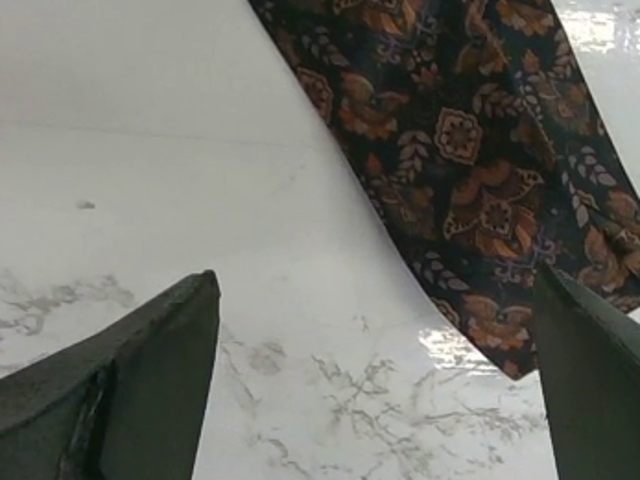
point <201, 117> depth value	26 cm
point <439, 270>–point <515, 222> distance	3 cm
lens-to-point <391, 316> distance	27 cm
d(point <415, 0>, point <214, 37>)	7 cm
